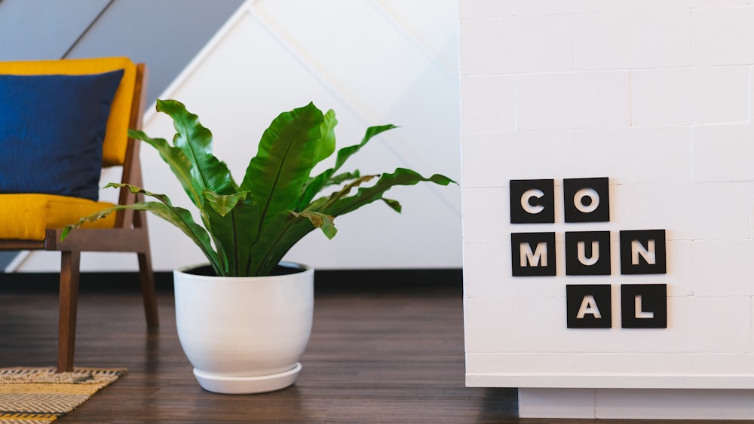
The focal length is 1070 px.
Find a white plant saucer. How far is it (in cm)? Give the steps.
Location: (246, 382)
Edges: (200, 384), (295, 379)
Apparent size = sqrt((295 - 200)**2 + (384 - 379)**2) = 95 px
Actual size ~ 21.7 cm
Depth = focal length * actual size / apparent size = 1070 * 21.7 / 95 = 244.4 cm
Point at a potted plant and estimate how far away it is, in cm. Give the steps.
Location: (256, 239)
Edges: (217, 389), (289, 112)
Apparent size = sqrt((289 - 217)**2 + (389 - 112)**2) = 286 px
Actual size ~ 65.0 cm
Depth = focal length * actual size / apparent size = 1070 * 65.0 / 286 = 243.2 cm
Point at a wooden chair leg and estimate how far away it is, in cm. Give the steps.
Location: (68, 309)
Edges: (65, 371), (71, 252)
Apparent size = sqrt((71 - 65)**2 + (371 - 252)**2) = 119 px
Actual size ~ 29.5 cm
Depth = focal length * actual size / apparent size = 1070 * 29.5 / 119 = 265.3 cm
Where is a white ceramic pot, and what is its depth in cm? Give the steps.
Location: (244, 328)
Edges: (178, 330), (311, 325)
Apparent size = sqrt((311 - 178)**2 + (330 - 325)**2) = 133 px
Actual size ~ 30.1 cm
Depth = focal length * actual size / apparent size = 1070 * 30.1 / 133 = 242.2 cm
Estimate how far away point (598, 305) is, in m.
2.162
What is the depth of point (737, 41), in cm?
212.5
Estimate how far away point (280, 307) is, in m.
2.422
